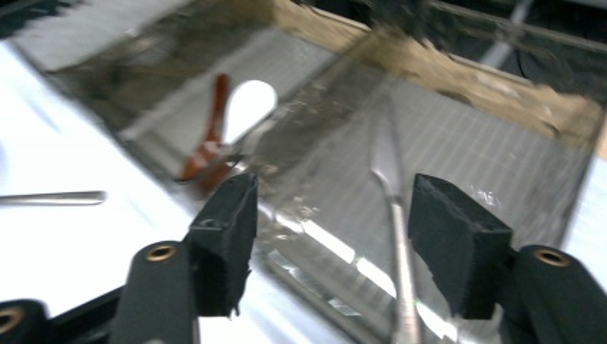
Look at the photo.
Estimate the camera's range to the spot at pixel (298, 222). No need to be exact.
The distance from the camera to the spot at pixel (298, 222) is 239mm.
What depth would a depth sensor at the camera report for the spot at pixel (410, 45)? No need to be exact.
The scene depth at the spot at pixel (410, 45) is 306mm.
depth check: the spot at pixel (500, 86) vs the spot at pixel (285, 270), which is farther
Checking the spot at pixel (500, 86) against the spot at pixel (285, 270), the farther from the camera turns out to be the spot at pixel (500, 86).
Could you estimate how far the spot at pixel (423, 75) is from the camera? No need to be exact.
The camera is separated from the spot at pixel (423, 75) by 316mm.
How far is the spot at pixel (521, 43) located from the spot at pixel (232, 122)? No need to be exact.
As the crow flies, the spot at pixel (521, 43) to the spot at pixel (232, 122) is 255mm.
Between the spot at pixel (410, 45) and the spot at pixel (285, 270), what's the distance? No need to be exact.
The actual distance between the spot at pixel (410, 45) and the spot at pixel (285, 270) is close to 244mm.
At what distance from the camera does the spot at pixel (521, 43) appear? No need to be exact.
The camera sees the spot at pixel (521, 43) at a depth of 254mm.
